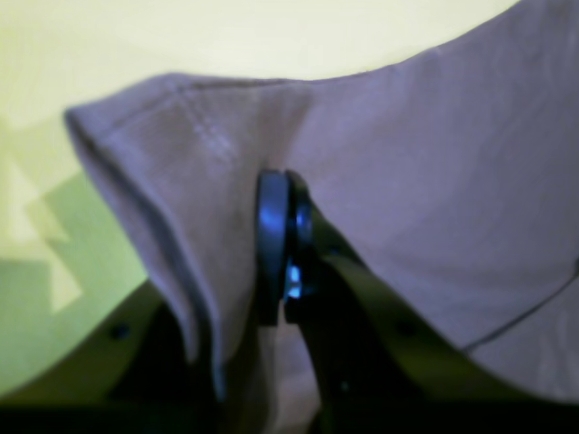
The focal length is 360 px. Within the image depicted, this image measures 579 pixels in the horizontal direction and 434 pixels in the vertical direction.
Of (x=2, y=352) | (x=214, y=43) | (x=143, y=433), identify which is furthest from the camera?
(x=214, y=43)

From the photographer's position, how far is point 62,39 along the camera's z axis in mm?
101

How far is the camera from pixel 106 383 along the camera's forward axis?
0.051 m

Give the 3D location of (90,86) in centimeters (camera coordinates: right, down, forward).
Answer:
(-6.0, -4.0, 10.4)

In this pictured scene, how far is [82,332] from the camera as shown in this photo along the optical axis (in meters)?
0.096

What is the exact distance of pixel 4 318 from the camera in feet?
0.285

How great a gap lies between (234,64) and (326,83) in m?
0.047

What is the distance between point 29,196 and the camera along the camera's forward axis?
0.093 m

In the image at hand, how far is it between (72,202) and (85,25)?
55 mm

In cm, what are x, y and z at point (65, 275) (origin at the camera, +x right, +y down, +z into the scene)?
(-6.3, 1.7, 9.5)

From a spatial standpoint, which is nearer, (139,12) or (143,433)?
(143,433)

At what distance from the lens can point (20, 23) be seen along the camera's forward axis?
0.096m

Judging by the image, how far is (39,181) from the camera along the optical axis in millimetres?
94

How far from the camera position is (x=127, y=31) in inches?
4.39

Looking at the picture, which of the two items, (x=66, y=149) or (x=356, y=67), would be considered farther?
(x=356, y=67)

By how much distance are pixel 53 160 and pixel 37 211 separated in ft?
0.050

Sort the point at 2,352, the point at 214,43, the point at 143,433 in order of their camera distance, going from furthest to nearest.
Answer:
the point at 214,43, the point at 2,352, the point at 143,433

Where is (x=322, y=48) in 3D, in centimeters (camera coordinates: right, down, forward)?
(1.4, -7.5, 16.1)

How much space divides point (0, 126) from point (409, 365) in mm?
113

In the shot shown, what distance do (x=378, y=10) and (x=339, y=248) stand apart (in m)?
0.153

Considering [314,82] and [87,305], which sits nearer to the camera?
[87,305]

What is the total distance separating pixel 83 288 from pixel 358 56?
0.506 feet

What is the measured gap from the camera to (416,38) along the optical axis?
0.206 metres
